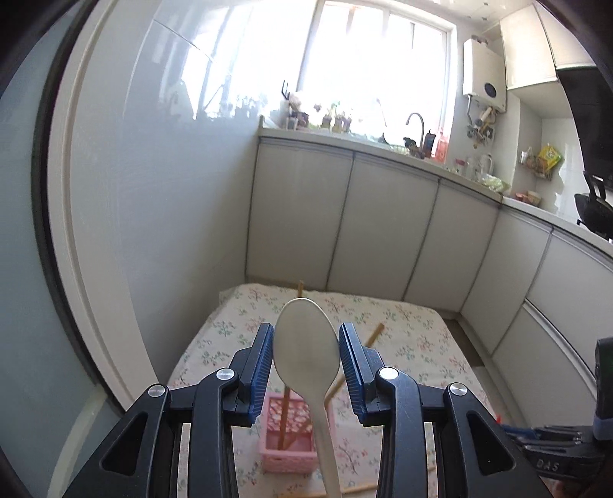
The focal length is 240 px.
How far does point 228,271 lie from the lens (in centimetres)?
90.4

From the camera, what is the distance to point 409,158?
0.851 m

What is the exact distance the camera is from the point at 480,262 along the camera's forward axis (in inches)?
40.23

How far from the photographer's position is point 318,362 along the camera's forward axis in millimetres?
113

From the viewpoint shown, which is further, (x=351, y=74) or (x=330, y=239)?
(x=351, y=74)

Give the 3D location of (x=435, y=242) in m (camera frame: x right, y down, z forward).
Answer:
(0.604, -0.129, 1.005)

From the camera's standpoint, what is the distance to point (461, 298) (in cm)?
112.2

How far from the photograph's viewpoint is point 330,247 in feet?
3.474

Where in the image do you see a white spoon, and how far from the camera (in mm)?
[308,345], 117 mm

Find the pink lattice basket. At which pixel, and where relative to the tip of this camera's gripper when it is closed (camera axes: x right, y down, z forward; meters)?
(287, 456), offset (-0.019, 0.145, 0.044)

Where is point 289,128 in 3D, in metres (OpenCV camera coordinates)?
(-0.104, -0.792, 1.160)

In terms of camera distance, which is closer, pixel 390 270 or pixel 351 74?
pixel 390 270

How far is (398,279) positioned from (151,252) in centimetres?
104.0

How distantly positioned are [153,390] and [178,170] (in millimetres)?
491

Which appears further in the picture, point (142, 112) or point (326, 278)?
point (326, 278)

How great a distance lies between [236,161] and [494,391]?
1.438 metres

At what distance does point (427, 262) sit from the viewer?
1053 millimetres

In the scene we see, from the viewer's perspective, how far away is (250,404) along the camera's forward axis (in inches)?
2.66

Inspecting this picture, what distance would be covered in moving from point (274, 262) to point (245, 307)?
58.8cm
